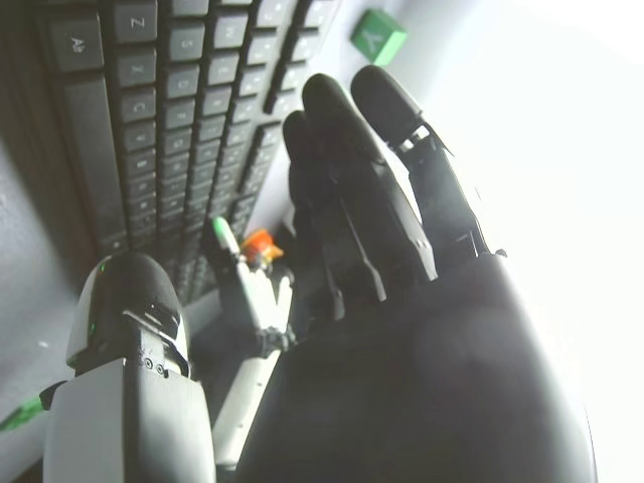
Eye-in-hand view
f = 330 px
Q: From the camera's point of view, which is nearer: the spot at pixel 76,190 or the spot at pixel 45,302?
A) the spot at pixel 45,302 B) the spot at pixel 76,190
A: B) the spot at pixel 76,190
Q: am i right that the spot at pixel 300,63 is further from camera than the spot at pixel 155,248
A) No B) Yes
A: A) No
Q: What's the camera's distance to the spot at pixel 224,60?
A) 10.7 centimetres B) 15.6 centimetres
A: B) 15.6 centimetres
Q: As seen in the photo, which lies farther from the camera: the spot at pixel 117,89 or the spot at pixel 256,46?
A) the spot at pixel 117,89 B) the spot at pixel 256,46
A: B) the spot at pixel 256,46
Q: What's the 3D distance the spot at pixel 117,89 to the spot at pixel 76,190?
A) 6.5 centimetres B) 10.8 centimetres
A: A) 6.5 centimetres
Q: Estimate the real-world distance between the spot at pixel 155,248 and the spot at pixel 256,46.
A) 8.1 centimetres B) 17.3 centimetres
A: B) 17.3 centimetres
